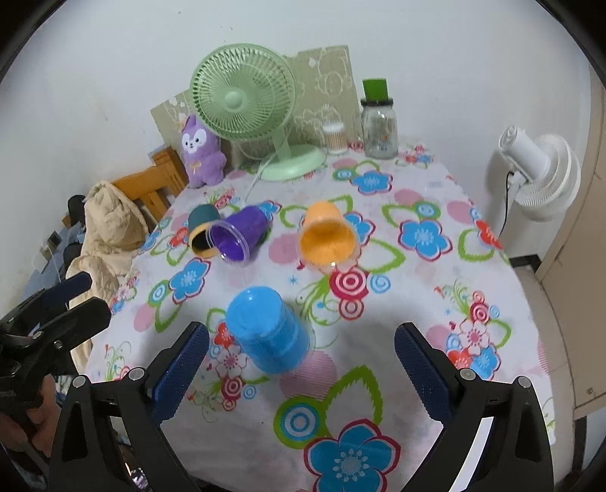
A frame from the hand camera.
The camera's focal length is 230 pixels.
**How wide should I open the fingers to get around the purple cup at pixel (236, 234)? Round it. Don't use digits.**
Nine centimetres

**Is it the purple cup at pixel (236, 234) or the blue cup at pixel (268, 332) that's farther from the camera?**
The purple cup

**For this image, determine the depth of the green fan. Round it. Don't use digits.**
Thirty-two centimetres

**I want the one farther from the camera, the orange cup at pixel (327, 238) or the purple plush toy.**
The purple plush toy

